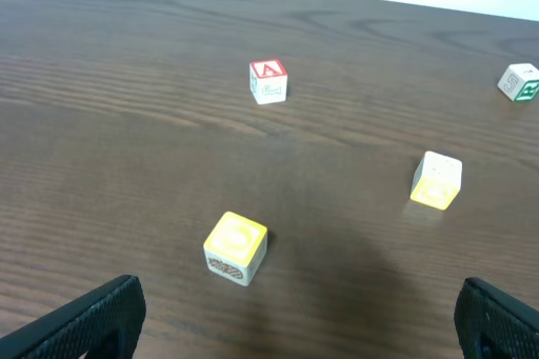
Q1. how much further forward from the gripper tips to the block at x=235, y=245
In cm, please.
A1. 9

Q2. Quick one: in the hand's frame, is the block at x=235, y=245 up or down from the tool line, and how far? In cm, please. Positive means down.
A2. 6

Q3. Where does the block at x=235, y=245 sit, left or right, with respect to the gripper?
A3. left

